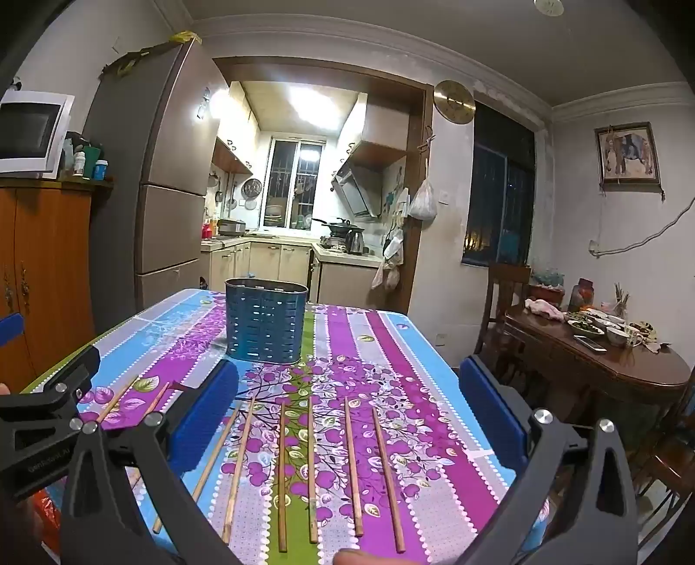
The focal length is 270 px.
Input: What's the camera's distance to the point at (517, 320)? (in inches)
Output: Around 38.2 inches
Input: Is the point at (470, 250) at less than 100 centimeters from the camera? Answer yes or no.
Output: No
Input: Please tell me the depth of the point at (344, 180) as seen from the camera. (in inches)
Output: Around 108.0 inches
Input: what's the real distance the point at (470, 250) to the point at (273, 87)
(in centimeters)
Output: Around 232.7 centimeters
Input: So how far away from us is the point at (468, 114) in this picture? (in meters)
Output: Around 1.489 meters
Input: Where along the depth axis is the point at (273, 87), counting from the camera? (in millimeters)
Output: Around 1963 millimeters
